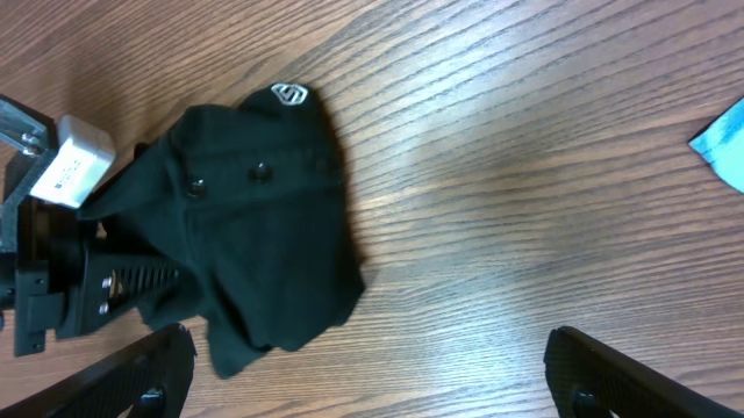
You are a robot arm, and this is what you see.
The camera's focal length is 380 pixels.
<question>Determine which is closer to the fingertips between the cloth located at (x=719, y=143) and the black garment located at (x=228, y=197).</question>
<answer>The black garment</answer>
